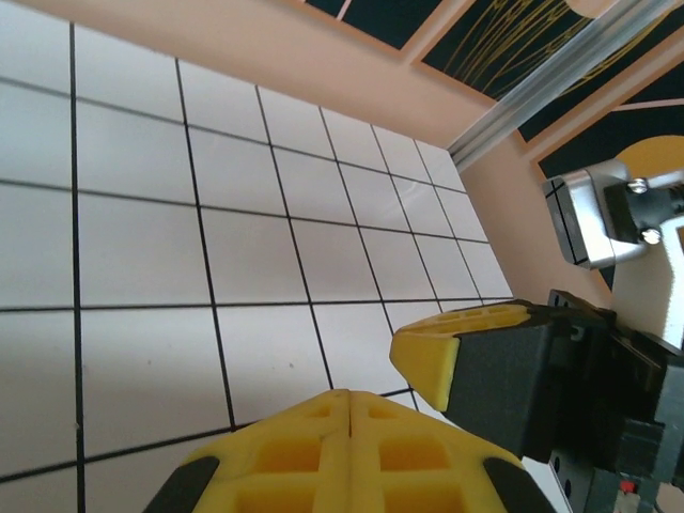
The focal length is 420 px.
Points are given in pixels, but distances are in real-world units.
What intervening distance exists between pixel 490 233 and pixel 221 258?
1.764ft

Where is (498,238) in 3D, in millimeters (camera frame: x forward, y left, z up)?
(756, -284, 36)

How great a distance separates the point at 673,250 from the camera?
0.500ft

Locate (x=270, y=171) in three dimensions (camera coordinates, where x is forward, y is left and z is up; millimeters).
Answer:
(475, 78, 98)

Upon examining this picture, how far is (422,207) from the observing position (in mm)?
632

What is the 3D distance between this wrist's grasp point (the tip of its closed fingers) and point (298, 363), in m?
0.293

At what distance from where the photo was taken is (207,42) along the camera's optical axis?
479 millimetres

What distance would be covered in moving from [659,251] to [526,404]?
0.077 meters

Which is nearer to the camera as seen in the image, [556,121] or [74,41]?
[74,41]

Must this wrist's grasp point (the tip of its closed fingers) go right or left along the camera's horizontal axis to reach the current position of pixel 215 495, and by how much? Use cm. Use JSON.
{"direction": "left", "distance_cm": 1.8}

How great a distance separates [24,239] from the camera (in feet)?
0.963

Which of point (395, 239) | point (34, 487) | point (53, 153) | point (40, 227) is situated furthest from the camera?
point (395, 239)

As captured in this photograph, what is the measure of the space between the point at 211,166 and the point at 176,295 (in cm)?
15.0

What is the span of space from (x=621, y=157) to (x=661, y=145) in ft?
0.158

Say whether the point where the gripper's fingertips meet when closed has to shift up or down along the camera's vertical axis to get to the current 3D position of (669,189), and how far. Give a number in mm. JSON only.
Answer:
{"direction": "up", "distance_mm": 59}

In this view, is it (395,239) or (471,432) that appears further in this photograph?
(395,239)

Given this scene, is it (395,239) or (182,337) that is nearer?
(182,337)

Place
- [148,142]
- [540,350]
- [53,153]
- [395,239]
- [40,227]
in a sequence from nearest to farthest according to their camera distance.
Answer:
[540,350] → [40,227] → [53,153] → [148,142] → [395,239]

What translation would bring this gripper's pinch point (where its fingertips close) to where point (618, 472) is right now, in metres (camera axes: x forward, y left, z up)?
(0.048, -0.093, -0.038)

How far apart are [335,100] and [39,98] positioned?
374 mm

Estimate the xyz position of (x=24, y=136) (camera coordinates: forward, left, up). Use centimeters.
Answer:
(32.8, 24.7, 9.6)

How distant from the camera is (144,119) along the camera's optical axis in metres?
0.405

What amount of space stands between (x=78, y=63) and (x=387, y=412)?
452mm

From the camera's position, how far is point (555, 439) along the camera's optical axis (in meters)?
0.174

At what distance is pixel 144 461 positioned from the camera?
0.899 ft

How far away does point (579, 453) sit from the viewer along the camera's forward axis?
0.159m

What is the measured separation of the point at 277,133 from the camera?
1.684 feet
